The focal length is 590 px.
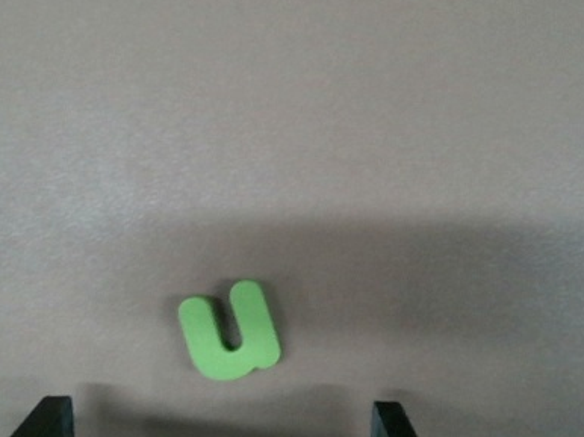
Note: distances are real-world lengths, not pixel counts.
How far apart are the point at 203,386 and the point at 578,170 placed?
121 millimetres

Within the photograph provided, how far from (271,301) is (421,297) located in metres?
0.042

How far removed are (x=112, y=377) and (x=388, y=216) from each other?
89 mm

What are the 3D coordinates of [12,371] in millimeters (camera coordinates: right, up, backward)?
(-79, -43, -162)

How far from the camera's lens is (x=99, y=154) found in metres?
0.164

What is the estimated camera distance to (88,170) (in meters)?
0.164

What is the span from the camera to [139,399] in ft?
0.533

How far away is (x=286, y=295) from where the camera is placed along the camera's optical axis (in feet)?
0.539

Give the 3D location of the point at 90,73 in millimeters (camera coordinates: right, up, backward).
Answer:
(-58, 42, -165)

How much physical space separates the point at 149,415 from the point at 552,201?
12.7cm

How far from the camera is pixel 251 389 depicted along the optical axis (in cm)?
16.3

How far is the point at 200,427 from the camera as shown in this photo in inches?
6.40

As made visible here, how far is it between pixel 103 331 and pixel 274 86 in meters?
0.084

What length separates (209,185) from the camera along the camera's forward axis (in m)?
0.165

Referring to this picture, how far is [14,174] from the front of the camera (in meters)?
0.163

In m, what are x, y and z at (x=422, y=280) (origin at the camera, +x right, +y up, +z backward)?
(0.036, -0.017, -0.165)

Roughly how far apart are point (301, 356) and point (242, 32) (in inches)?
3.66

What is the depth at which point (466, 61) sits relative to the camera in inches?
6.59
